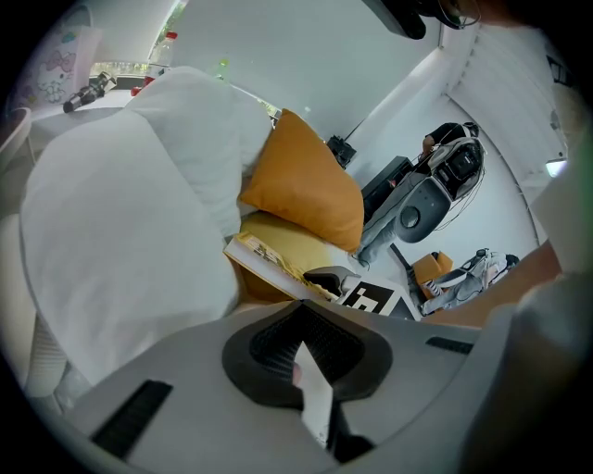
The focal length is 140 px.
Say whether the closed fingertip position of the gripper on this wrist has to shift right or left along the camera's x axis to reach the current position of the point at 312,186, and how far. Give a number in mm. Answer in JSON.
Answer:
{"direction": "right", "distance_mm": 31}

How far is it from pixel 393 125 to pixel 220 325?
2.08m

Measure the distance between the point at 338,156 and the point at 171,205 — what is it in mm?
1498

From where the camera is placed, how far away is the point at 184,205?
12.4 cm

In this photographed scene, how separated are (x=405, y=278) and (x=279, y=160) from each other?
2580mm

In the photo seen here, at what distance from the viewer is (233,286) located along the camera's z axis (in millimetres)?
199

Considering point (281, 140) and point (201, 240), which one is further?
point (281, 140)

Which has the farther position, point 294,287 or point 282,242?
point 282,242

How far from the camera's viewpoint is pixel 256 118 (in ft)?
0.98

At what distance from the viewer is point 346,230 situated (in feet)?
1.65

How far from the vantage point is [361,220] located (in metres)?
0.56

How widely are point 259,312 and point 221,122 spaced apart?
0.29 m

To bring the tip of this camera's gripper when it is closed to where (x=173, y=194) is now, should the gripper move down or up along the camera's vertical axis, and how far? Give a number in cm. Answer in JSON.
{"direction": "up", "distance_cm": 9.4}

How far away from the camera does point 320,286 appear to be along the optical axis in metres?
0.27

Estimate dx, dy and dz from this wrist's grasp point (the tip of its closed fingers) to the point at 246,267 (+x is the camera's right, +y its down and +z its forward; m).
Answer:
(-0.088, -0.005, 0.093)

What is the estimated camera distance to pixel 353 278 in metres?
0.17

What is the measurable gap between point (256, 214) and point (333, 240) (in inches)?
11.58

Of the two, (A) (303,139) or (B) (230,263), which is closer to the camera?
(B) (230,263)

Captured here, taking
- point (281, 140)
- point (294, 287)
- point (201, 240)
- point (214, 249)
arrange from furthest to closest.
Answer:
point (281, 140) → point (294, 287) → point (214, 249) → point (201, 240)

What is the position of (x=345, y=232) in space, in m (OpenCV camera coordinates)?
(0.173, -0.009, 0.504)

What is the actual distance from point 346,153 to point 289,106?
0.83 meters

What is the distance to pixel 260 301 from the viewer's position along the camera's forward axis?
0.830ft

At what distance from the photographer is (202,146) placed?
16.2 centimetres

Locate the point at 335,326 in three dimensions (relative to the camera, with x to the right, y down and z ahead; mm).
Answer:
(21, 52, 70)

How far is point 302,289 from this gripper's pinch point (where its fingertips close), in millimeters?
129

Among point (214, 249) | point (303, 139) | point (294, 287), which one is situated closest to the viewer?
point (214, 249)

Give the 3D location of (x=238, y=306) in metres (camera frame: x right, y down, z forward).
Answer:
(-0.102, 0.122, 0.212)
